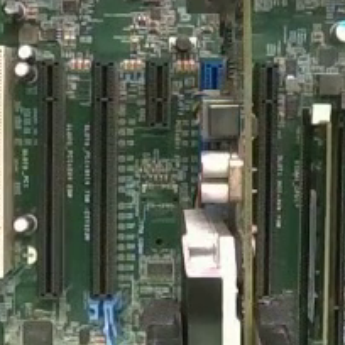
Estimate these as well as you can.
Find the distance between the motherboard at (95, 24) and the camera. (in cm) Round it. 25 centimeters.
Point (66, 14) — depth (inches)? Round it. 10 inches.
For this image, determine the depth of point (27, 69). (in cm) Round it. 25 centimeters.
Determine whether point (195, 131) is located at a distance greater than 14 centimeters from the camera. Yes.
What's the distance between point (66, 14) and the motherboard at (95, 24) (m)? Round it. 0.01 meters.
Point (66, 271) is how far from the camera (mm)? 259 millimeters.
